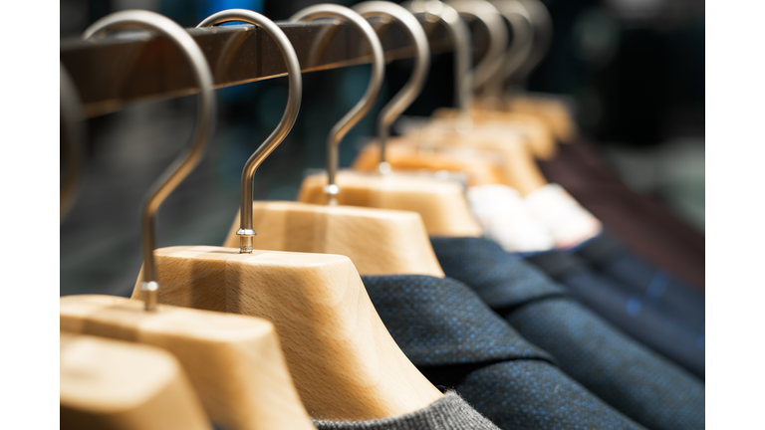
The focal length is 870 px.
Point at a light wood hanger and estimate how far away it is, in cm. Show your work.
Pixel: (300, 295)
Opposite edges: (204, 23), (360, 417)
Size in pixels = √((360 - 204)² + (417 - 23)²) = 424 px
Real size ≈ 16.5 cm
Distance from the camera = focal length × real size / size in pixels = 870 × 16.5 / 424 = 33.9 cm
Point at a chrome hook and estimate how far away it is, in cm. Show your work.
Pixel: (199, 132)
Opposite edges: (154, 309), (160, 16)
Size in pixels = √((160 - 154)² + (309 - 16)²) = 293 px
Real size ≈ 9.9 cm
Distance from the camera = focal length × real size / size in pixels = 870 × 9.9 / 293 = 29.4 cm
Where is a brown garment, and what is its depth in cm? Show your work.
Pixel: (629, 212)
Opposite edges: (557, 156), (702, 272)
Size in pixels = √((702 - 557)² + (272 - 156)²) = 186 px
Real size ≈ 15.8 cm
Distance from the camera = focal length × real size / size in pixels = 870 × 15.8 / 186 = 73.9 cm
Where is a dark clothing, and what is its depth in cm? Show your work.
Pixel: (628, 310)
Opposite edges: (536, 254), (703, 357)
Size in pixels = √((703 - 536)² + (357 - 254)²) = 196 px
Real size ≈ 12.6 cm
Distance from the camera = focal length × real size / size in pixels = 870 × 12.6 / 196 = 55.9 cm
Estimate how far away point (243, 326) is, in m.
0.29
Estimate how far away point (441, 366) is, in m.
0.39
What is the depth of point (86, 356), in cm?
27.2
